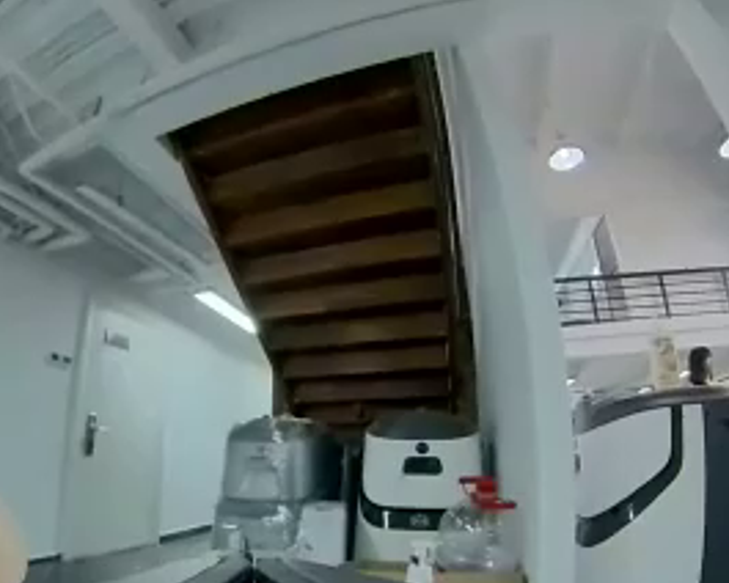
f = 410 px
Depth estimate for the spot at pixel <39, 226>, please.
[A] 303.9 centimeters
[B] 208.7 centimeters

[B]

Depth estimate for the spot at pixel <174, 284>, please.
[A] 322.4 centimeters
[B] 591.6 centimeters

[A]

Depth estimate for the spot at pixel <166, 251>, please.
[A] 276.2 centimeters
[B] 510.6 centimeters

[A]

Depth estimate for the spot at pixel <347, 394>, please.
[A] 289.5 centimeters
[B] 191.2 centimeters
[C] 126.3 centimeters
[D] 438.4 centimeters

[A]

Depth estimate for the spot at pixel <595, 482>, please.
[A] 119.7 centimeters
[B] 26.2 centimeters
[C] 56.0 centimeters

[A]

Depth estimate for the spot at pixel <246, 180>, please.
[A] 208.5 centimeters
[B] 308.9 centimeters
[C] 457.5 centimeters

[A]

